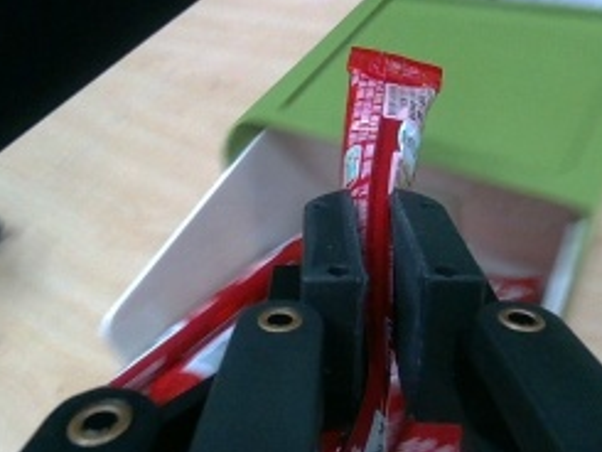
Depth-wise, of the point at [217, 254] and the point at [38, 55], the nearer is the point at [217, 254].
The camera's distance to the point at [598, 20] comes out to 222 mm.
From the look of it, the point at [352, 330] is 77 mm from the camera.
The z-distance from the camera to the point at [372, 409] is 89 mm.
